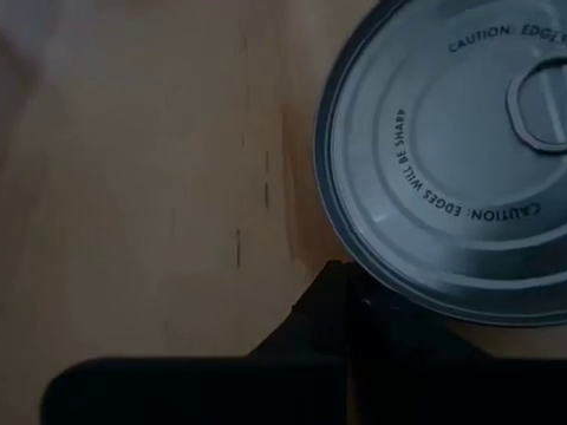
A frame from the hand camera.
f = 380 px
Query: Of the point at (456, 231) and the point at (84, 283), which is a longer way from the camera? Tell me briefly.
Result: The point at (84, 283), by depth.
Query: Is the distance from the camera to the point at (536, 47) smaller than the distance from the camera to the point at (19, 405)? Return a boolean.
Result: True
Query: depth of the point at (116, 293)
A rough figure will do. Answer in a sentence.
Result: The point at (116, 293) sits about 12 cm away.
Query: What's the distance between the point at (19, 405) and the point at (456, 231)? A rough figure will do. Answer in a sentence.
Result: My estimate is 12 cm.
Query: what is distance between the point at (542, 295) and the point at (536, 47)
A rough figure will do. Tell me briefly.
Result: Around 5 cm.
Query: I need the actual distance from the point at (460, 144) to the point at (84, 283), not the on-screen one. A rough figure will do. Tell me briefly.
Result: Roughly 12 cm in a straight line.
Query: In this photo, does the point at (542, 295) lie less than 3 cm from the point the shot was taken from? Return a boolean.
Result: False
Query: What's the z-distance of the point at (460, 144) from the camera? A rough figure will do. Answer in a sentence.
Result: The camera is 9 cm from the point at (460, 144).
